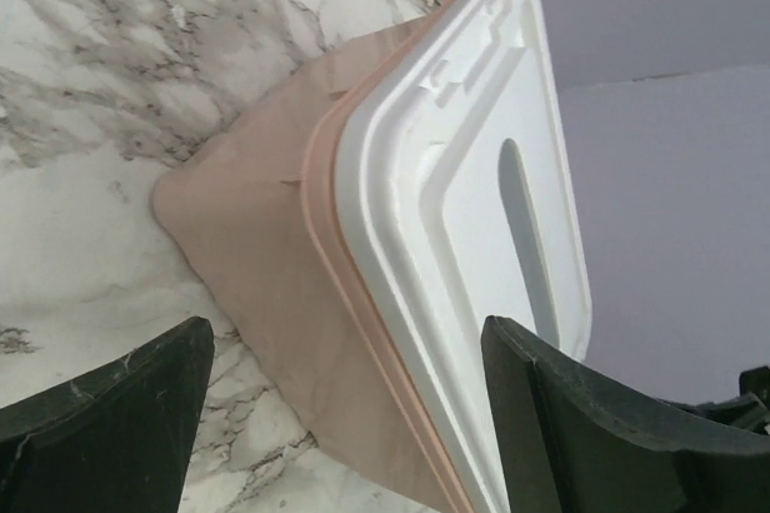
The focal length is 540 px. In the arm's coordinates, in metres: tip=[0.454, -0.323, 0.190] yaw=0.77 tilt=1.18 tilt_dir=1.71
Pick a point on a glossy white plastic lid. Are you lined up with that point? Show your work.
Glossy white plastic lid: pixel (454, 194)
Going straight down, the gripper lands at: (49, 296)
Error right in the picture ≈ 0.085 m
Error up in the picture ≈ 0.044 m
Picture right, in the arm's axes = (cos(yaw), sin(yaw)) = (cos(0.77), sin(0.77)) = (0.718, 0.696)
Picture up, in the arm's axes = (-sin(yaw), cos(yaw)) = (-0.696, 0.718)
Move = error right × picture right + error up × picture up = 0.085 × (0.718, 0.696) + 0.044 × (-0.696, 0.718) = (0.030, 0.091) m
Goal = tip + move = (0.454, -0.323) + (0.030, 0.091) = (0.484, -0.232) m
Length of the move = √(0.030² + 0.091²) = 0.096 m
Lined up (within 0.02 m)? 0.096 ≥ 0.02, so no
